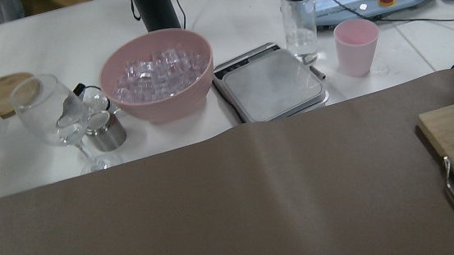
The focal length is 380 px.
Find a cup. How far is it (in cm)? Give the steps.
Position in the image: (356, 35)
Endpoints: (356, 19), (356, 75)
Size in the image = 75 − 19 = 56 px
Actual size ≈ 10.0 cm
Depth = focal length × actual size ÷ size in the image = 380 × 10.0 ÷ 56 = 67.9 cm
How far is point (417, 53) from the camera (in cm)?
71.6
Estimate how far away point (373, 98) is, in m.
0.517
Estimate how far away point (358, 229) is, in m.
0.402
